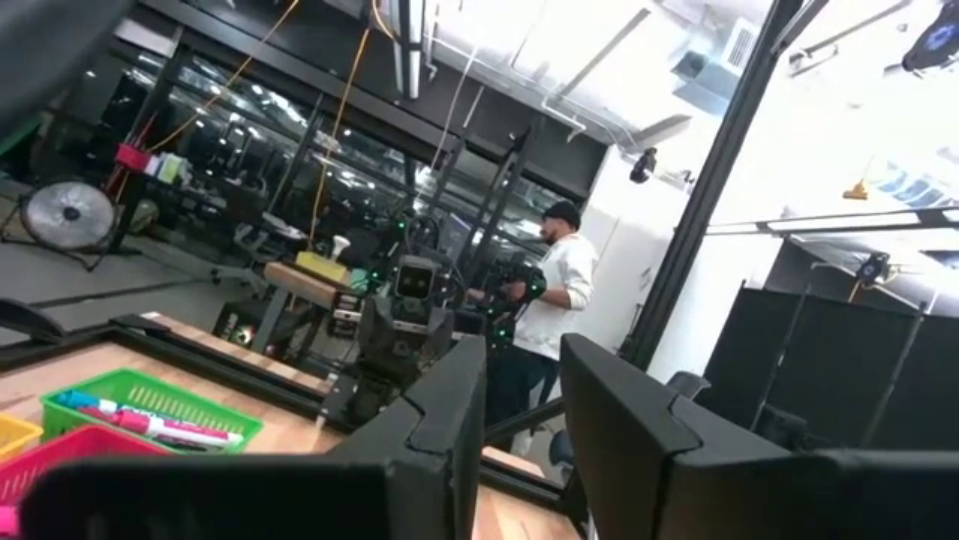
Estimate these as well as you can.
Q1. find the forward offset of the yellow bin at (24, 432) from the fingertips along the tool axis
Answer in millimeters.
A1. 187 mm

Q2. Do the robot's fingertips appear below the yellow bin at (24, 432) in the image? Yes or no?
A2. no

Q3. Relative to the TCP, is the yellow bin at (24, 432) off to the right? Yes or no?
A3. no

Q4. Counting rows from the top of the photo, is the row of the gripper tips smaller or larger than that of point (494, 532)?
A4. smaller

